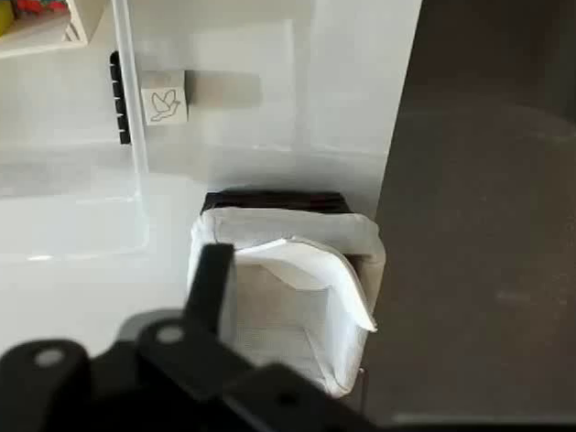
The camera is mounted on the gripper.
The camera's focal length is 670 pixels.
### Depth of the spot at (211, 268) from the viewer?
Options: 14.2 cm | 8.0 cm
14.2 cm

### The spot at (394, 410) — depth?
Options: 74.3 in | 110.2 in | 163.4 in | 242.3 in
74.3 in

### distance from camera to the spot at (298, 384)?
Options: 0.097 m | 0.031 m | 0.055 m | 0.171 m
0.097 m

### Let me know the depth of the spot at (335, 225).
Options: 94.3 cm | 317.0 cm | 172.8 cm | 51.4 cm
51.4 cm

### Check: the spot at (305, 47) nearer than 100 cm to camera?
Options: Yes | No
Yes

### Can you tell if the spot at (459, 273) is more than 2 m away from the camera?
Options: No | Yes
No

